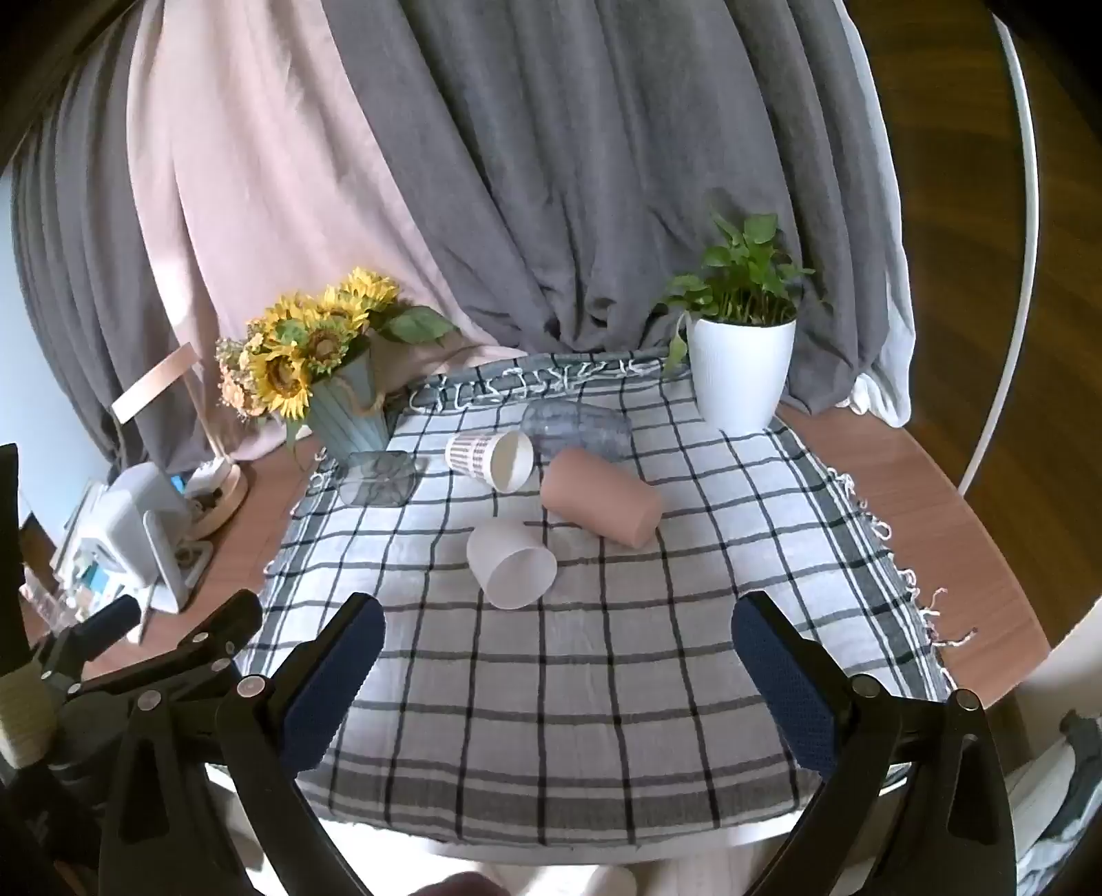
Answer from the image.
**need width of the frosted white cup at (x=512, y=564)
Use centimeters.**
8.4 centimeters

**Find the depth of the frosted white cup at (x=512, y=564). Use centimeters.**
34.0 centimeters

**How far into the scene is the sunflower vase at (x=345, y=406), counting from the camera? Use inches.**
20.5 inches

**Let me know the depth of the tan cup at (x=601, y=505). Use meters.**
0.384 meters

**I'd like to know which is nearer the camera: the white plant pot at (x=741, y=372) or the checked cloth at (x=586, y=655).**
the checked cloth

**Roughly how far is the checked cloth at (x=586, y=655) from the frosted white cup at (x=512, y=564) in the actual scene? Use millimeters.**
97 millimeters

